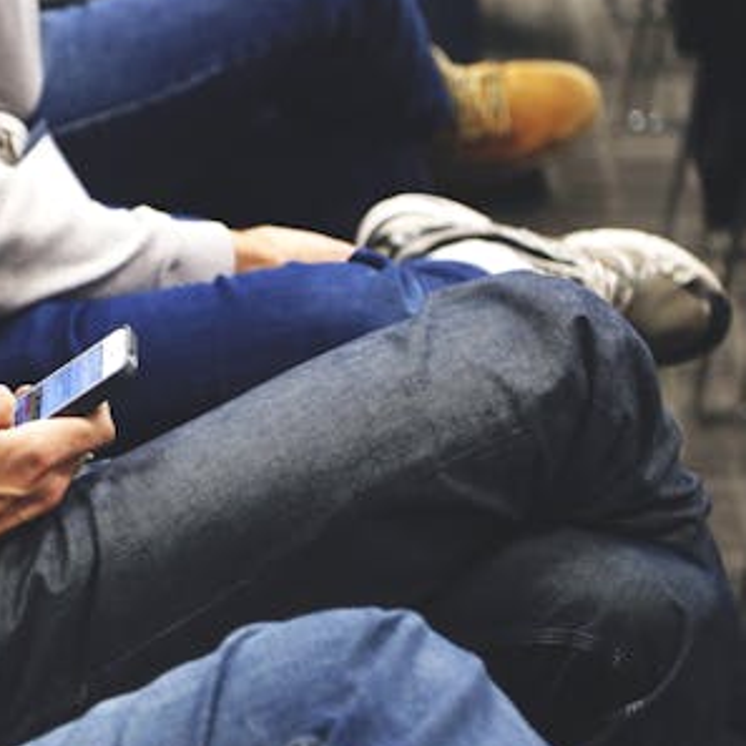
* **the tan boot z distance from camera:** 2.67 m.
* **the spot at x=31, y=239 camera depth:** 1.91 m.
* **the smartphone @ x=81, y=380 z-depth:** 1.70 m.
